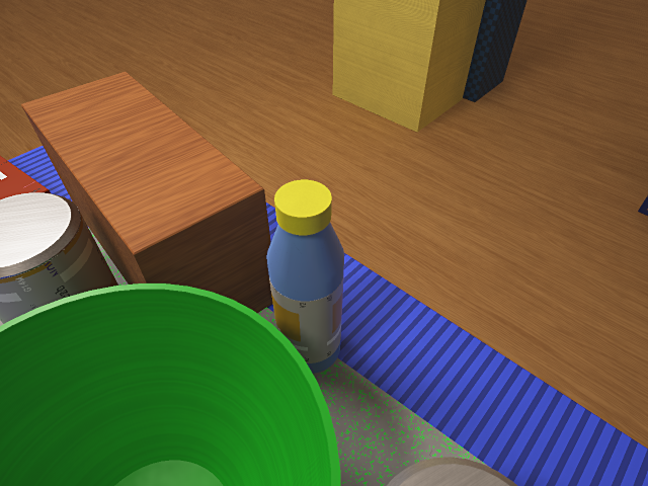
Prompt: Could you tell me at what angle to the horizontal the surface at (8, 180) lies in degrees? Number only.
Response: 0

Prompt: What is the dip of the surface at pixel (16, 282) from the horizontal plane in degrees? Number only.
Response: 90

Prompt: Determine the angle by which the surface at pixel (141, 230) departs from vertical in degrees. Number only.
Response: 90

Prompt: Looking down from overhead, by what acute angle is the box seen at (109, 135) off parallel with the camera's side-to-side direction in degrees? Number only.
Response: 50

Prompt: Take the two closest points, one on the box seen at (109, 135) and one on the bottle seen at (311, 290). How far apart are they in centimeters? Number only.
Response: 2.7

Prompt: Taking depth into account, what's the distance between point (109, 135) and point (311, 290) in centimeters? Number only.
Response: 19.6

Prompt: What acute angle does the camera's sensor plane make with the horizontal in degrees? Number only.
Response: 44

